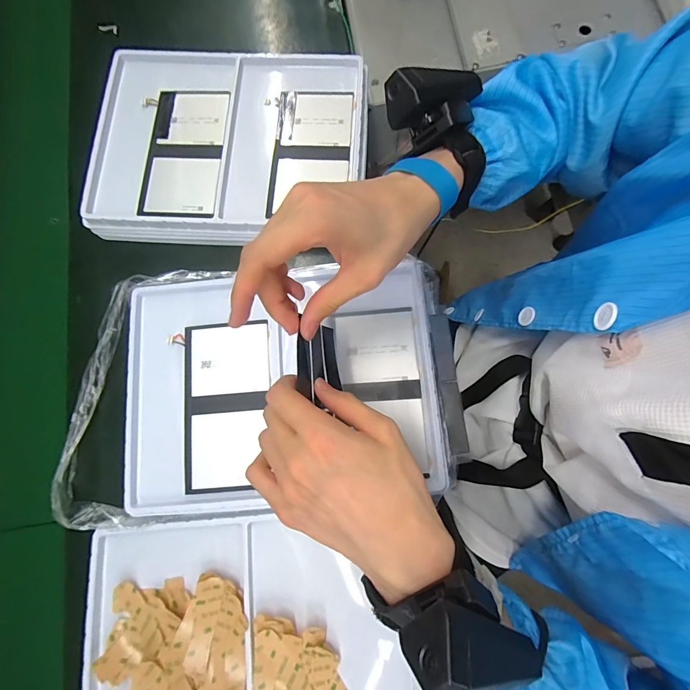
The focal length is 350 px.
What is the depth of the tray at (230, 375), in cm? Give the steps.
Edge pixels: (126, 390), (457, 390)
Actual span ~ 35.2 cm
Span in the image = 457 - 126 = 331 px
Depth = focal length * actual span / span in the image = 350 * 35.2 / 331 = 37.2 cm
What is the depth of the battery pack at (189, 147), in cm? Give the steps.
Edge pixels: (191, 91), (175, 217)
Actual span ~ 15.4 cm
Span in the image = sqrt((191 - 175)**2 + (217 - 91)**2) = 127 px
Depth = focal length * actual span / span in the image = 350 * 15.4 / 127 = 42.4 cm
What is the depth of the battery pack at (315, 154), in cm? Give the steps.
Edge pixels: (283, 92), (268, 218)
Actual span ~ 15.4 cm
Span in the image = sqrt((283 - 268)**2 + (218 - 92)**2) = 127 px
Depth = focal length * actual span / span in the image = 350 * 15.4 / 127 = 42.4 cm
